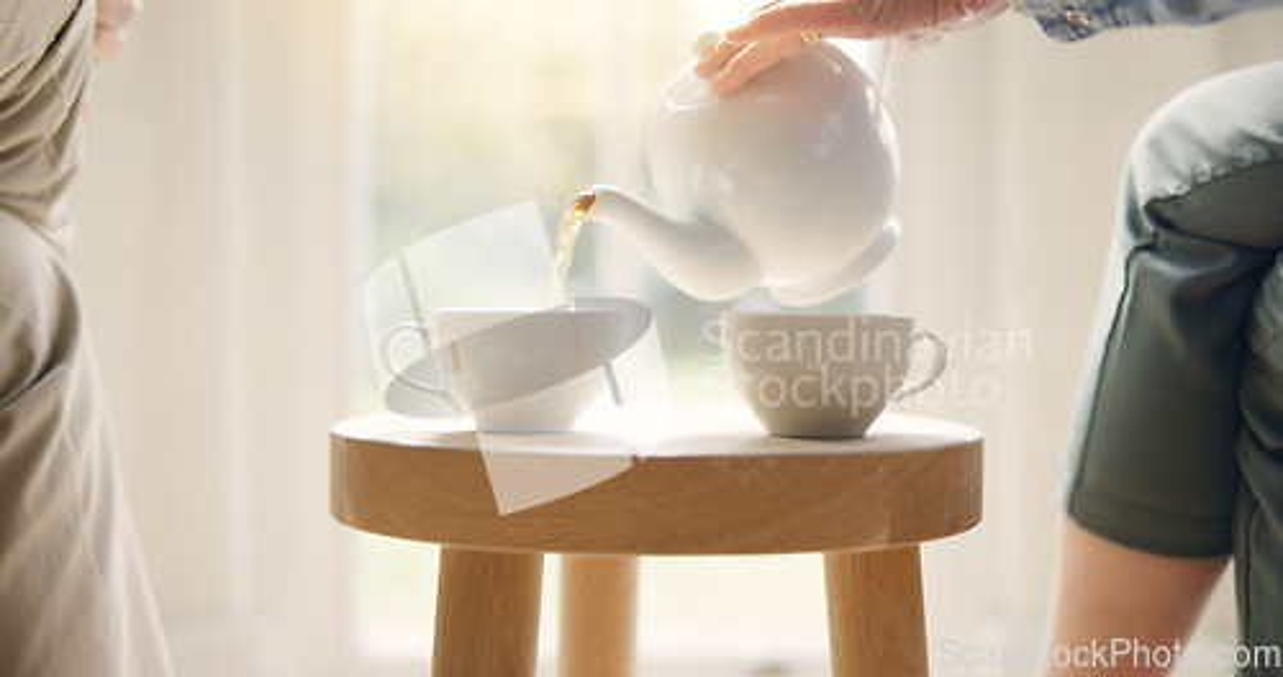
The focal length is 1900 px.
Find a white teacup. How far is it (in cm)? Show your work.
Location: (511, 362)
Edge pixels: (383, 360), (609, 357)
Size in pixels = √((609 - 383)² + (360 - 357)²) = 226 px
Real size ≈ 11.3 cm
Distance = focal length · real size / size in pixels = 1900 · 11.3 / 226 = 95.0 cm
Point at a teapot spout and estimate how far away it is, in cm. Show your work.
Location: (681, 247)
Edge pixels: (588, 191), (755, 285)
Size in pixels = √((755 - 588)² + (285 - 191)²) = 192 px
Real size ≈ 10.1 cm
Distance = focal length · real size / size in pixels = 1900 · 10.1 / 192 = 99.9 cm
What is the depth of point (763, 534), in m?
0.89
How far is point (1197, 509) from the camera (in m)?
1.09
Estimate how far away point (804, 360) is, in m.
0.95
